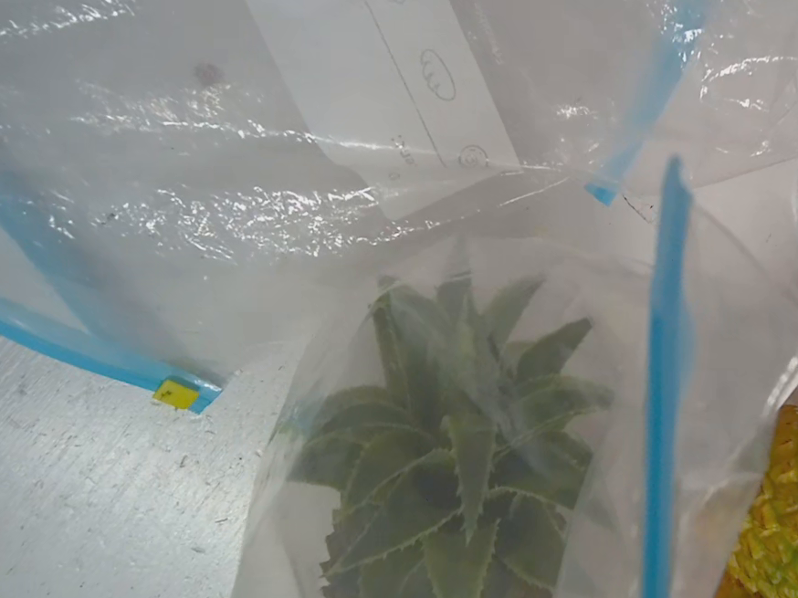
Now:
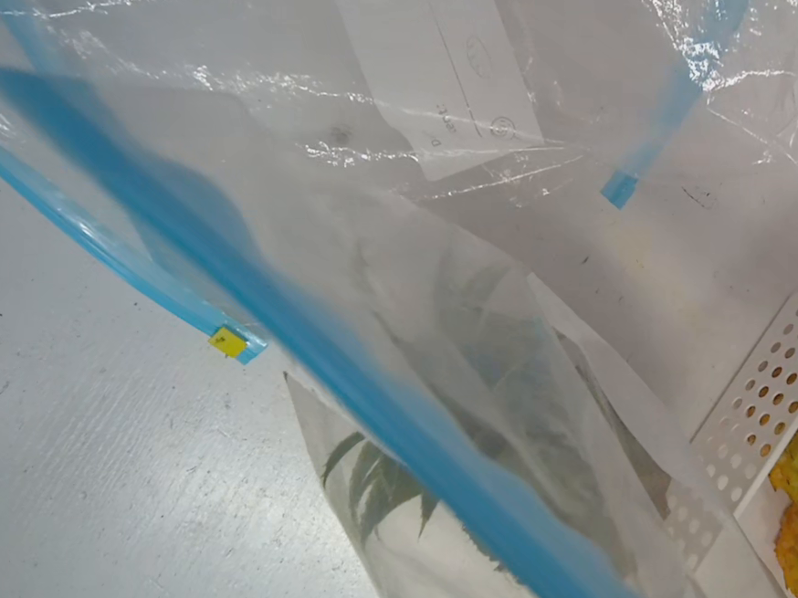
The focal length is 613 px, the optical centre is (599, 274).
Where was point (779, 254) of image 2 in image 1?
[724, 284]
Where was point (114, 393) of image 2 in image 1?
out of view
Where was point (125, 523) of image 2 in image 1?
out of view
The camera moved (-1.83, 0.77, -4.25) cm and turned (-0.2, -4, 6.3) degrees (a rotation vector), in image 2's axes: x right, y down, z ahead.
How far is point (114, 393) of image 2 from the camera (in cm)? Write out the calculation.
Same point in image 1: out of view, so can't triangulate
Estimated depth ~ 29.2 cm
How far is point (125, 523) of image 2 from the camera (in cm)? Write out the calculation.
Same point in image 1: out of view, so can't triangulate
Estimated depth ~ 30.1 cm
